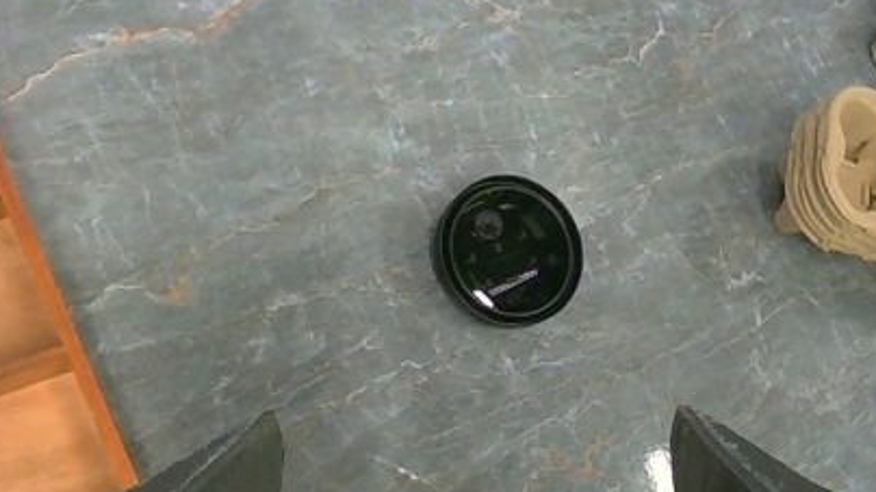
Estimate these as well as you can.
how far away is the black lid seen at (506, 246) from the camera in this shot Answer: 51.3 cm
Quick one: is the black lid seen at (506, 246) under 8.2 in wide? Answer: Yes
